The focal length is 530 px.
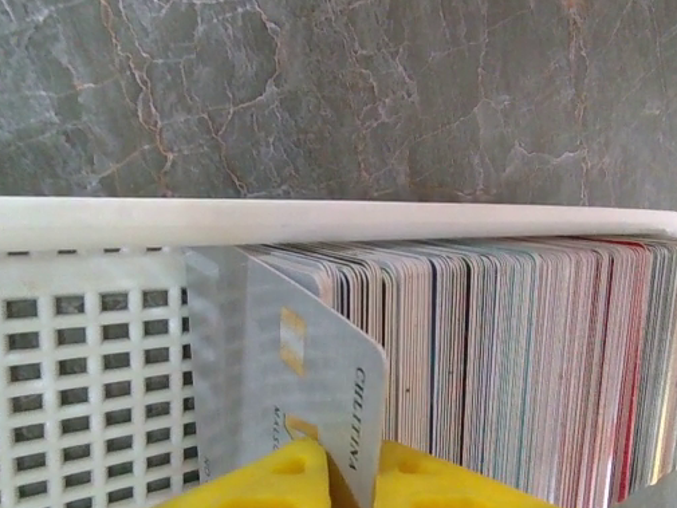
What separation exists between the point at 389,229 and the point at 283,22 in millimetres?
66

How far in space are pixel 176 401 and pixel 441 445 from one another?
70 millimetres

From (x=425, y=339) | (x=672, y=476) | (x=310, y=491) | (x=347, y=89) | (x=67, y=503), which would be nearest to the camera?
(x=310, y=491)

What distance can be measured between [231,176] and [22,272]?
0.054 meters

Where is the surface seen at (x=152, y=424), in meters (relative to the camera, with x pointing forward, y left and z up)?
(0.136, 0.048, -0.044)

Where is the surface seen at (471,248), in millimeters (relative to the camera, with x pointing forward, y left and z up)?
(123, -31, 1)

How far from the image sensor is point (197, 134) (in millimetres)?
134

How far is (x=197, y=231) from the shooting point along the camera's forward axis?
0.096 metres

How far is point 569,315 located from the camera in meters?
0.133

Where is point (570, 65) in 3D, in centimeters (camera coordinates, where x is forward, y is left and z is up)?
(20.2, -9.1, 7.4)

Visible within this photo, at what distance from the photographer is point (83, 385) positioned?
0.415 feet

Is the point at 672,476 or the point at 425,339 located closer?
the point at 425,339

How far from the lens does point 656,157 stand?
0.245 metres

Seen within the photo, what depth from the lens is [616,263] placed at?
0.461ft

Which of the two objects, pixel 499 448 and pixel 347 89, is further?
pixel 347 89

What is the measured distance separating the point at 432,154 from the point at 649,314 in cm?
8.4

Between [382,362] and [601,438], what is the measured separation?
4.52 inches

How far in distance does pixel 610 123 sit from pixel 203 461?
207 millimetres

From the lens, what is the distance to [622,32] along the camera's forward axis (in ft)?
0.710

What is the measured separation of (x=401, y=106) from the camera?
0.165 m

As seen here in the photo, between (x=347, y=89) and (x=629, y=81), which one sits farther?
(x=629, y=81)

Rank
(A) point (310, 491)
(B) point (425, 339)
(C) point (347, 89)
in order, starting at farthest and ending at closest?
(C) point (347, 89)
(B) point (425, 339)
(A) point (310, 491)

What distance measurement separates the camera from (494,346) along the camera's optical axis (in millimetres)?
119
